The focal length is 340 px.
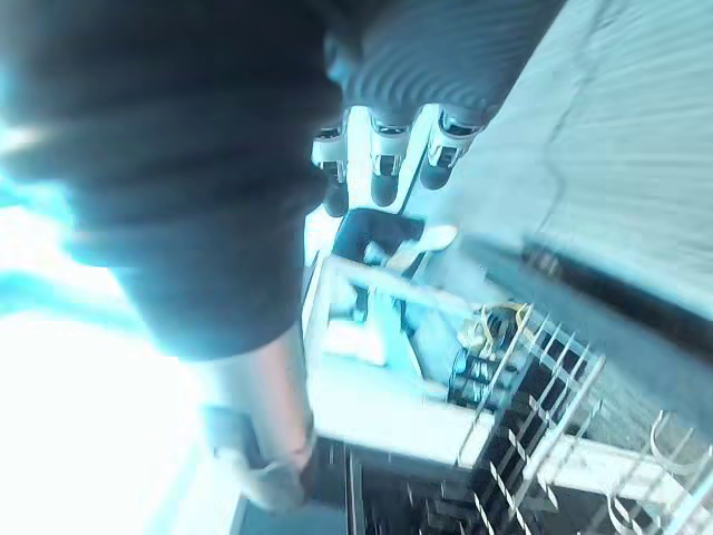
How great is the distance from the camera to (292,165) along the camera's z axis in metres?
0.062

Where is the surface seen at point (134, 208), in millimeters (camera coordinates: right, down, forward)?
(-35, -12, 55)

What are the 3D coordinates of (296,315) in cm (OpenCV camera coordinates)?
(-1.4, 1.0, 9.4)

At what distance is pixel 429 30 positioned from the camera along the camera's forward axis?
2.63 inches

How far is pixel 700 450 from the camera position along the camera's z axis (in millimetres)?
209

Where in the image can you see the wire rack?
(536, 422)

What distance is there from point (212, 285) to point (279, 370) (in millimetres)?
45

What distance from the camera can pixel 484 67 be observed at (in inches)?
3.08

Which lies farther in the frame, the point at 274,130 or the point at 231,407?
the point at 231,407

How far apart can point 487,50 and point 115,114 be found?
7.4 centimetres

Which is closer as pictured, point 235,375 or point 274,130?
point 274,130

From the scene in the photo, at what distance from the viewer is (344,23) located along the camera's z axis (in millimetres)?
62

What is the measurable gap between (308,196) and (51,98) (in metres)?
0.040

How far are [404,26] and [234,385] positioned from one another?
0.096 m

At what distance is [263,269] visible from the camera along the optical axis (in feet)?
0.232

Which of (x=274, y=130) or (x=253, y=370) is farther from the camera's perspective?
(x=253, y=370)

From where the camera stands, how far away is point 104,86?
47 millimetres

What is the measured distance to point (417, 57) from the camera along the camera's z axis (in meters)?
0.074
